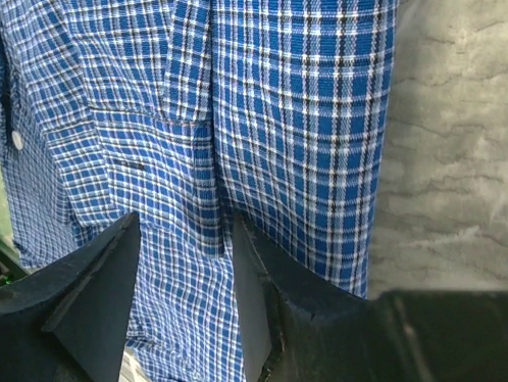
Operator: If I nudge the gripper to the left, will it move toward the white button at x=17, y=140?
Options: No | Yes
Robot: Yes
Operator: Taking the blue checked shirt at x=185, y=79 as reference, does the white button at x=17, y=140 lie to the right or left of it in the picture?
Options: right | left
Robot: left
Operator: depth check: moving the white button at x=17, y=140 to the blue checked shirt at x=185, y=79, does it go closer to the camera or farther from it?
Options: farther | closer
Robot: closer
